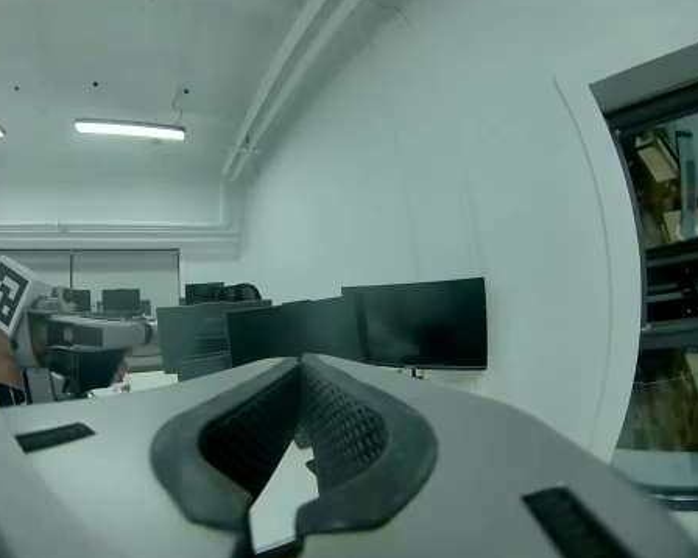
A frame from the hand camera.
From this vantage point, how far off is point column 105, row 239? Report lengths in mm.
About 2012 millimetres
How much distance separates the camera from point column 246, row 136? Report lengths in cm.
About 217.4 centimetres
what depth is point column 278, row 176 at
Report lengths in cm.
About 234.4 centimetres
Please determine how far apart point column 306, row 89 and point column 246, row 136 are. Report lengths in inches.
About 35.0 inches
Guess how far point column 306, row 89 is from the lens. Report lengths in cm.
About 176.7 centimetres
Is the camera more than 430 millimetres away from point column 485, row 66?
Yes
